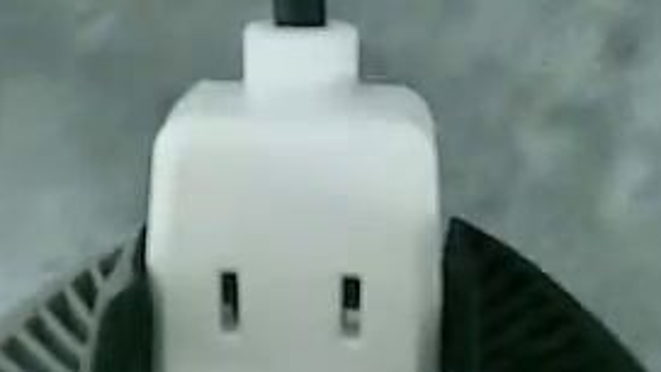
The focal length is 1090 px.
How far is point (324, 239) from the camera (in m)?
0.113
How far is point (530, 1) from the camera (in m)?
0.140
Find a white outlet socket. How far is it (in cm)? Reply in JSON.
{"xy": [290, 227], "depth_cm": 11.3}
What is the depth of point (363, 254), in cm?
11.2
